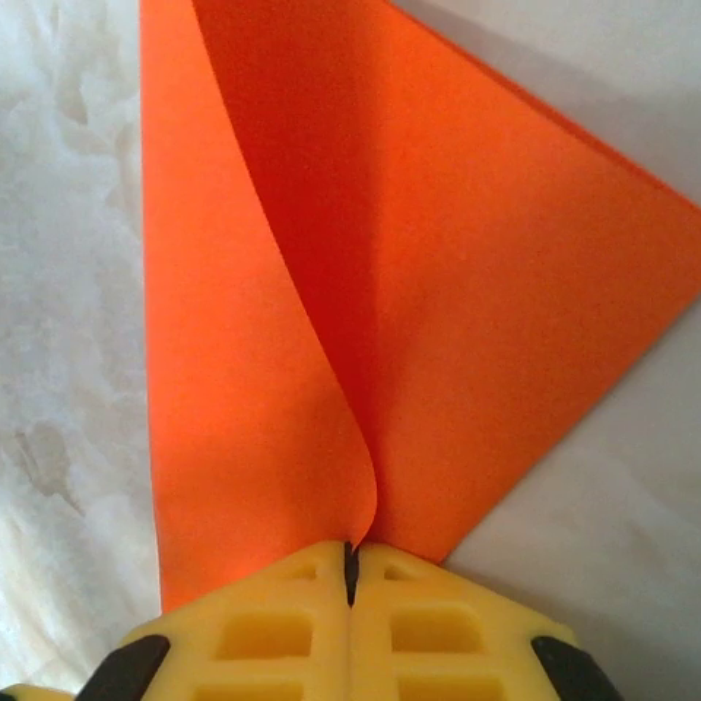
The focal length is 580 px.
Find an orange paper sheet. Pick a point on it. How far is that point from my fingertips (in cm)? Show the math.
Where the fingertips would meet: at (354, 573), depth ≈ 9.3 cm
Orange paper sheet: at (406, 270), depth ≈ 7.8 cm
Forward = object depth - fingertip depth = 7.8 - 9.3 = -1.5 cm
Right of the fingertips ≈ 0.7 cm
Down from the fingertips ≈ -4.7 cm
Total distance = sqrt(forward^2 + right^2 + down^2) = sqrt((-1.5)^2 + 0.7^2 + (-4.7)^2) = 5.0 cm
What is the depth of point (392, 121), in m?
0.07
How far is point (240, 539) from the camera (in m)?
0.11
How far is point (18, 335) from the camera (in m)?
0.17
